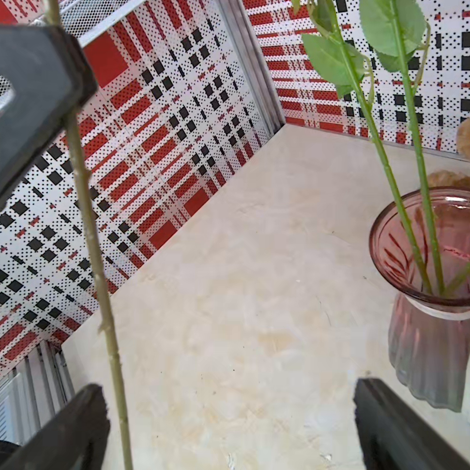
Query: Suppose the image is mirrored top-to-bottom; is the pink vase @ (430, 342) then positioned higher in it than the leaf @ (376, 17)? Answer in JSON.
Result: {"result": "yes"}
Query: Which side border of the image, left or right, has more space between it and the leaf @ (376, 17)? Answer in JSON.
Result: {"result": "left"}
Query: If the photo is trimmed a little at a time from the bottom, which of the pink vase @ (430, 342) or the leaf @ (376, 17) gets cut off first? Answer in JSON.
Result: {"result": "the pink vase"}
